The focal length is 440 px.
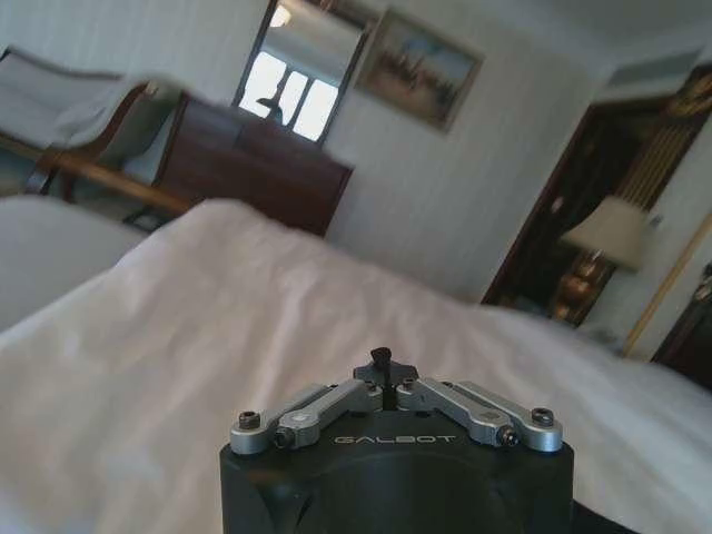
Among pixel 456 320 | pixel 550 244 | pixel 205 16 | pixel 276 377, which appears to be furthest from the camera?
pixel 550 244

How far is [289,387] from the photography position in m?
0.585

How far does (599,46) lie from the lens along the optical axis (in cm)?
333.3

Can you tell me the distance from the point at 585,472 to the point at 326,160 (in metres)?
2.487

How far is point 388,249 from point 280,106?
1.394 metres

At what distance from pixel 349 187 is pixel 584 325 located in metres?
1.963

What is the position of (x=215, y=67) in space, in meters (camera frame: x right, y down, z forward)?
(-1.014, -1.458, 3.095)

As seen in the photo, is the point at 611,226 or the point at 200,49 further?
the point at 200,49

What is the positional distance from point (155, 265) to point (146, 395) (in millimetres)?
316

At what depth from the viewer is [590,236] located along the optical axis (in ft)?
7.791

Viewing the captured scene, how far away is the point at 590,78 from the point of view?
11.364 ft

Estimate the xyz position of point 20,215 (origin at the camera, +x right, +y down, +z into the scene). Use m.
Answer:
(-0.872, -0.149, 1.123)

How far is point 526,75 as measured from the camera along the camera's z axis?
3388 mm

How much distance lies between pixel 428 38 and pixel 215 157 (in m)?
1.785

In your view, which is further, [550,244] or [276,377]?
[550,244]

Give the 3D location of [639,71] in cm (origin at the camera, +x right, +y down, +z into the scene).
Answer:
(198.9, -142.5, 308.6)

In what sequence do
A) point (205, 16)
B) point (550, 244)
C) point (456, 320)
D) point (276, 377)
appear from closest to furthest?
point (276, 377)
point (456, 320)
point (205, 16)
point (550, 244)

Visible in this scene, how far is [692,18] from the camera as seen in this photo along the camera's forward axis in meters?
2.637

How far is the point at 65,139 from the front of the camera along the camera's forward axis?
244.6 centimetres

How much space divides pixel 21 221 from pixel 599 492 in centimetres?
137.6

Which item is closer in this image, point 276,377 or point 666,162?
point 276,377

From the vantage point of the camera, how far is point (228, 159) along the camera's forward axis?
2827 mm

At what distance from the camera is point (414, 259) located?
371.9 cm
